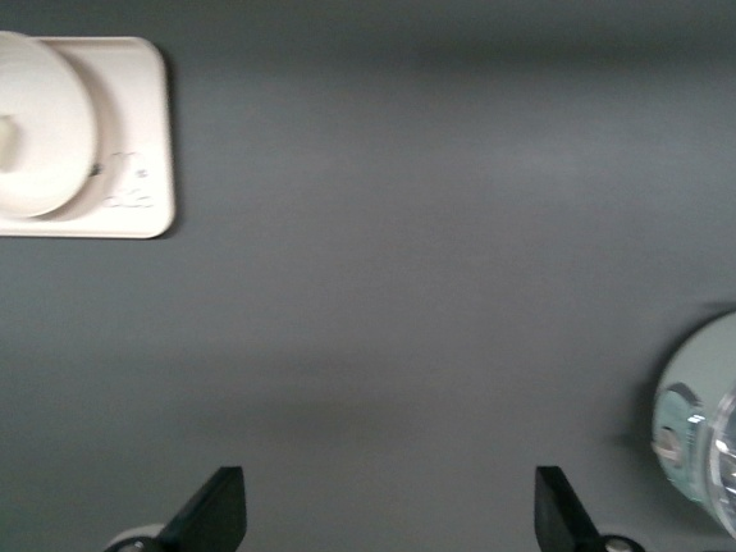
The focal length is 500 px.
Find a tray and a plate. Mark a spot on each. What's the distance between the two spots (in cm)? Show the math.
Tray: pixel (142, 77), depth ~ 56.1 cm
Plate: pixel (45, 127), depth ~ 57.6 cm
Offset in the image plane ~ 13.3 cm
Depth offset = 57.6 - 56.1 = 1.5 cm
Total distance = sqrt(offset in the image plane**2 + depth offset**2) = sqrt(13.3**2 + 1.5**2) = 13.4 cm
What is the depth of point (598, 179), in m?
0.55
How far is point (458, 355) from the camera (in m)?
0.59
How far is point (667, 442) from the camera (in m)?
0.51
